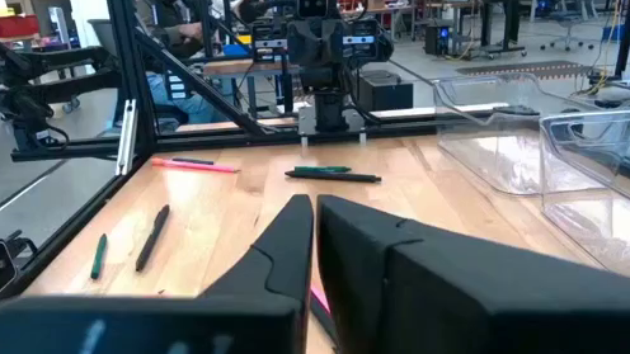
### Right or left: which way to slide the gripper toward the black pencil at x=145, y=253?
left

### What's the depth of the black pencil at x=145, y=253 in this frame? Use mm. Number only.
459

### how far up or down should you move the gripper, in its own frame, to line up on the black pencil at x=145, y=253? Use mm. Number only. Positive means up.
-214

